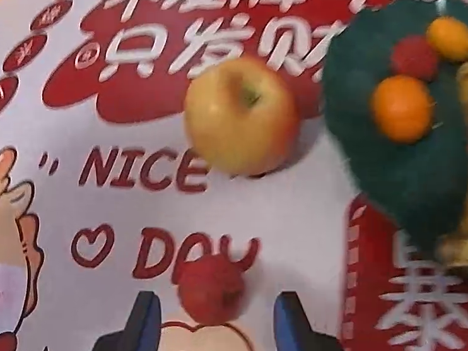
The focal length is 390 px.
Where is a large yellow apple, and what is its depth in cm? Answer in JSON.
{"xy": [241, 115], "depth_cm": 18.9}
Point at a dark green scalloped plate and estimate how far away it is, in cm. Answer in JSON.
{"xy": [416, 184], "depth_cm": 19.3}
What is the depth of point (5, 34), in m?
0.40
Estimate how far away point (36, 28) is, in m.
0.38
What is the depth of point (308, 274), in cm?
19.6
